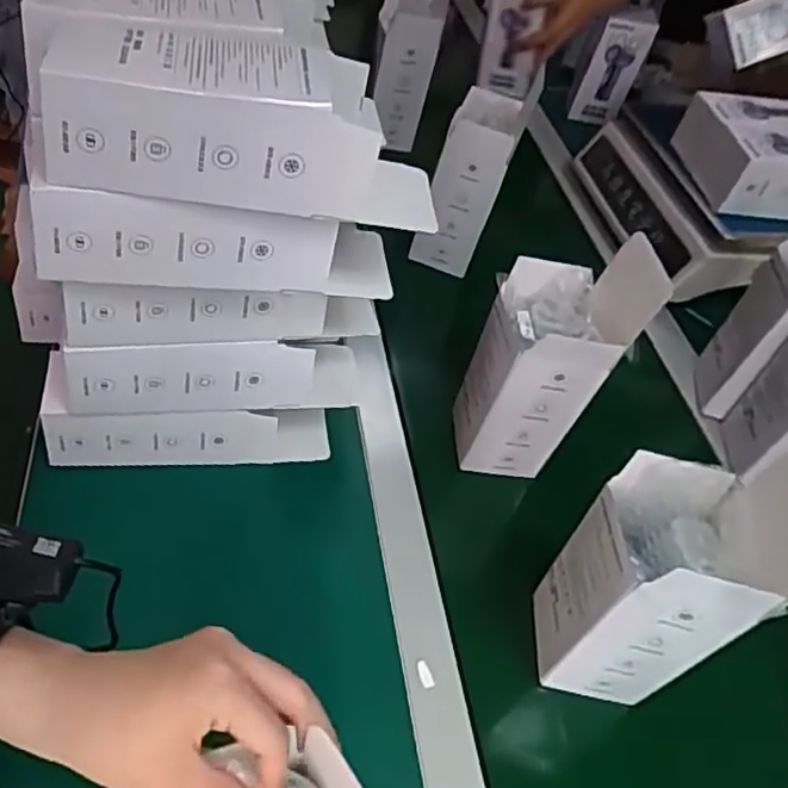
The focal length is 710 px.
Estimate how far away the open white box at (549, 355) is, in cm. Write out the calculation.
Opposite edges: (639, 232), (460, 470)
Actual size ≈ 25.1 cm
Size in pixels = √((639 - 460)² + (470 - 232)²) = 298 px
Depth = focal length × actual size / size in pixels = 710 × 25.1 / 298 = 59.8 cm
